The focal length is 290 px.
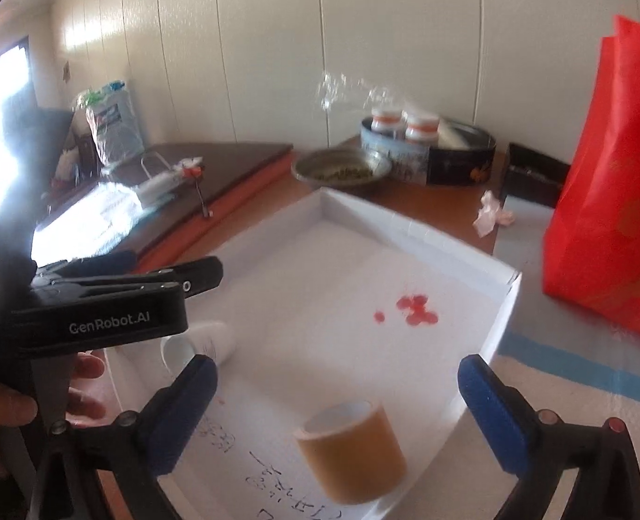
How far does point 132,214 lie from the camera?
608 mm

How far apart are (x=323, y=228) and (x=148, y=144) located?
1474mm

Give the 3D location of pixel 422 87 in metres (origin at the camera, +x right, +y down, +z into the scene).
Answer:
(0.230, -0.405, 0.553)

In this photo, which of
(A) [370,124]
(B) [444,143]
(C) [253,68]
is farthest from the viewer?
(C) [253,68]

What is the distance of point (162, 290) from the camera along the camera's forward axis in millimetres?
105

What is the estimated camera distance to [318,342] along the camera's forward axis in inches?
9.17

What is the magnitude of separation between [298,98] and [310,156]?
1.371ft

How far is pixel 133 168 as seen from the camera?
3.024 ft

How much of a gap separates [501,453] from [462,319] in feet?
0.616

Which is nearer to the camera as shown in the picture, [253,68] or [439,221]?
[439,221]

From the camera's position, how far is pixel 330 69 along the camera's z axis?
636 millimetres

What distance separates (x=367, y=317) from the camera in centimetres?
24.8

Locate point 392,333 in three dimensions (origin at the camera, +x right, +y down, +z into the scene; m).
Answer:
(0.060, 0.061, 0.232)

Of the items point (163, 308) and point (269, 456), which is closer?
point (163, 308)

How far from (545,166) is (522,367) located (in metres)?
0.459

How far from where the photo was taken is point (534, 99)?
0.418 m

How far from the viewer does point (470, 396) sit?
0.089m
